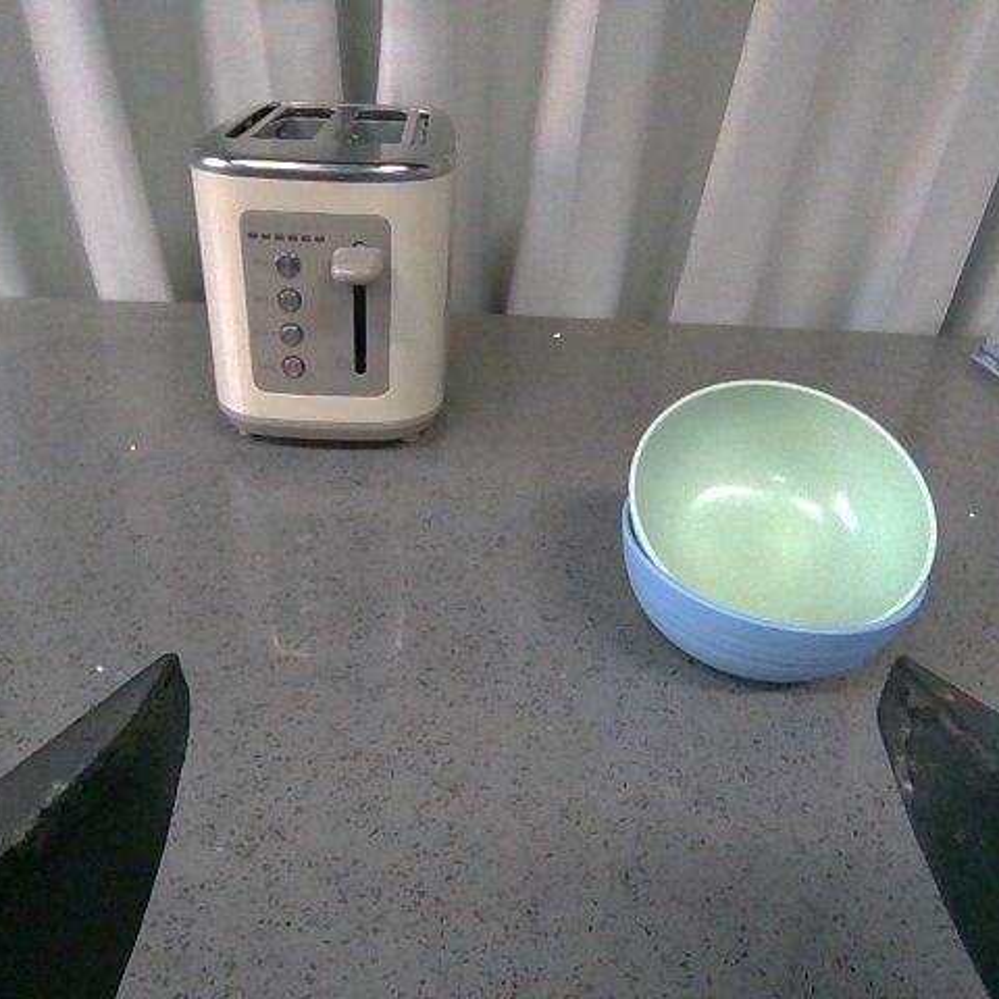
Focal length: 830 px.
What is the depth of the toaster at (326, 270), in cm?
48.2
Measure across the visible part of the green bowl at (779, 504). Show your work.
True size: about 13.2 cm
Edge pixels: (631, 466), (935, 538)
Apparent size = sqrt((935 - 631)^2 + (538 - 466)^2) = 312 px
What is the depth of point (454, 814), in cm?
30.9
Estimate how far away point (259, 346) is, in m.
0.495
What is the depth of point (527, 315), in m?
0.789
